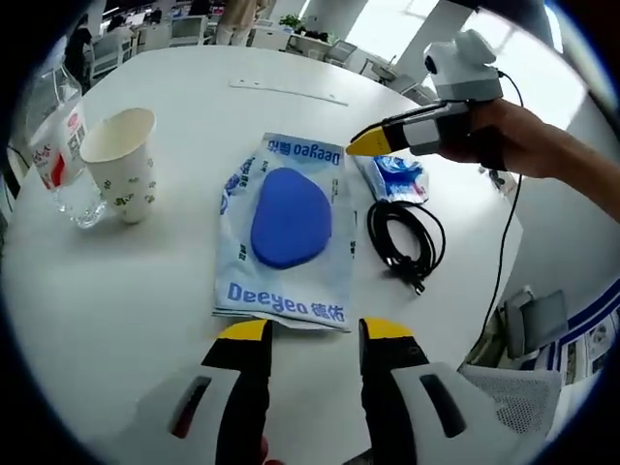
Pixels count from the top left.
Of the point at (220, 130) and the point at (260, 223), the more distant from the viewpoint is the point at (220, 130).
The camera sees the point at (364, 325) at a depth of 3.9 inches.
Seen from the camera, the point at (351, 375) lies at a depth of 5.3 inches.
